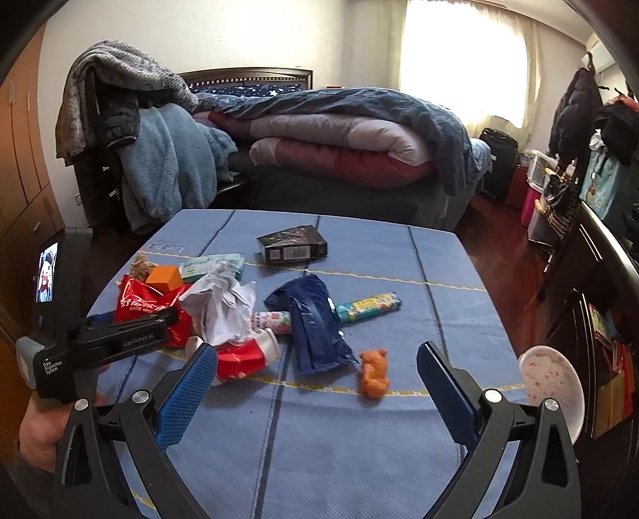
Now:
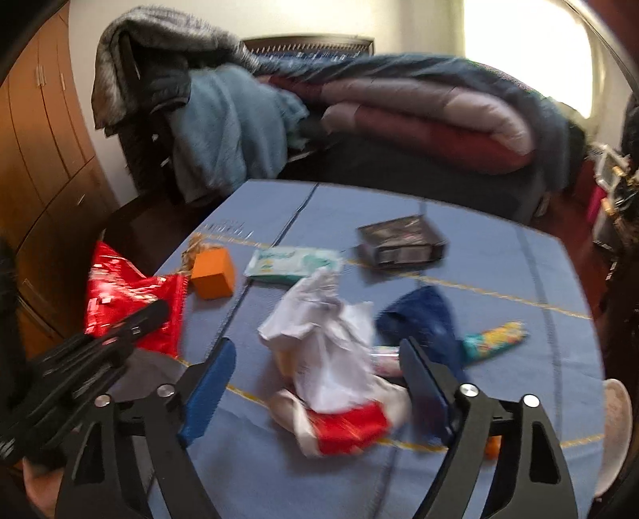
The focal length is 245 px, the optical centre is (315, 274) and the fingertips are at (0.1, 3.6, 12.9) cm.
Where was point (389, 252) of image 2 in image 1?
[277, 251]
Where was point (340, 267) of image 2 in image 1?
[241, 265]
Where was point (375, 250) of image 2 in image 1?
[265, 251]
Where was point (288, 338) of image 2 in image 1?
[195, 301]
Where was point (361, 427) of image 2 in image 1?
[243, 356]
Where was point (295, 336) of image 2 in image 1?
[198, 298]
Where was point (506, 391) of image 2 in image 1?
[378, 344]
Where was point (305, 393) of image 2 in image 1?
[206, 336]
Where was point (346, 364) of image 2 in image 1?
[234, 317]
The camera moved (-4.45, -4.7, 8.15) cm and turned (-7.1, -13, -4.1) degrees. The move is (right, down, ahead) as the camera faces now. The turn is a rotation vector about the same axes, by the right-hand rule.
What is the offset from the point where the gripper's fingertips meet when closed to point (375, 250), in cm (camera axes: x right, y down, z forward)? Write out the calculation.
Same point in image 1: (265, 251)
Lens distortion: small
Without the rotation = (265, 251) rotated by (7.1, 13, 4.1) degrees = (324, 219)
Shift in x = 324 - 375 = -51 px
Pixels from centre = 324 - 315 = 9 px
Depth = (focal length × move right - pixels from centre × move ahead) / shift = (245 × (-4.45) - 9 × 8.15) / (-51) = (-1090.25 - 73.35) / (-51) = -1163.6 / (-51) = 22.8 cm
Right of the camera ≈ 5.7 cm
Down from the camera ≈ -2.3 cm
From the fingertips = (right, down, depth) - fingertips = (5.7, -2.3, 22.8) - (0.1, 3.6, 12.9) = (5.6, -5.9, 9.9) cm
Would closing now pinch that exact spot? no
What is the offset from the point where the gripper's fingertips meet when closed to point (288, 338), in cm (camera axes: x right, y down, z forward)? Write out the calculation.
Same point in image 1: (195, 301)
Lens distortion: small
Without the rotation = (195, 301) rotated by (7.1, 13, 4.1) degrees = (258, 263)
Shift in y = 263 - 338 = -75 px
Pixels from centre = 263 - 274 = -11 px
Depth = (focal length × move down - pixels from centre × move ahead) / shift = (245 × (-4.7) - (-11) × 8.15) / (-75) = (-1151.5 - (-89.65)) / (-75) = -1061.85 / (-75) = 14.2 cm
Right of the camera = (x - centre x) × depth / focal length = (288 - 315) × 14.2 / 245 = -1.6 cm
Down from the camera = (y - centre y) × depth / focal length = (338 - 274) × 14.2 / 245 = 3.7 cm
From the fingertips = (right, down, depth) - fingertips = (-1.6, 3.7, 14.2) - (0.1, 3.6, 12.9) = (-1.7, 0.1, 1.3) cm
Would closing now pinch that exact spot? maybe
